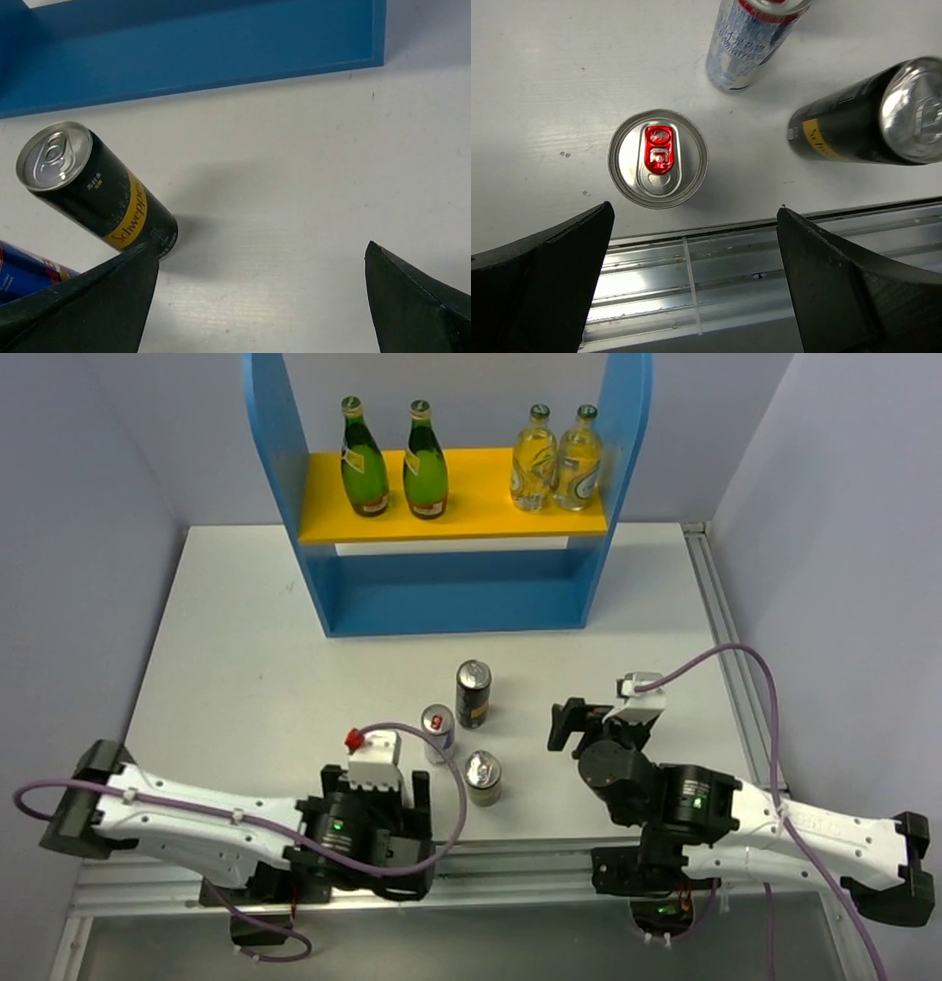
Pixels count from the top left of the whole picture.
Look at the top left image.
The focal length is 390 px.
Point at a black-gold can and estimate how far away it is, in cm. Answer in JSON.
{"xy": [98, 203], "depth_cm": 26.4}
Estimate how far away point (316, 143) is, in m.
0.382
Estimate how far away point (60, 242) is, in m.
0.398
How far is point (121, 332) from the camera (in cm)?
11.6
